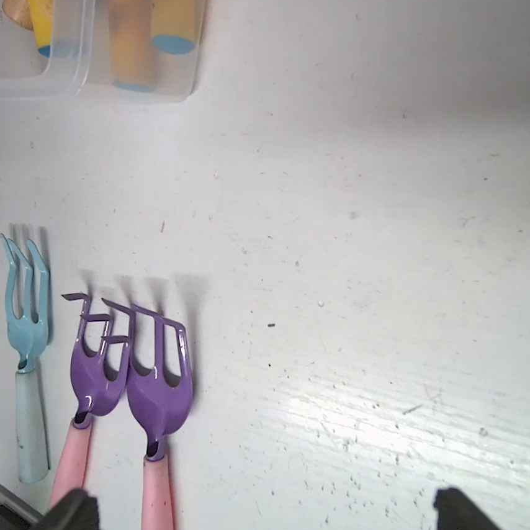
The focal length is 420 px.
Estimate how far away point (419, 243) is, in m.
0.200
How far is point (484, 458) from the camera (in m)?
0.195
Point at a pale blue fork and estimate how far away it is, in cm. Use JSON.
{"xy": [24, 327], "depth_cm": 39.1}
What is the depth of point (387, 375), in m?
0.216
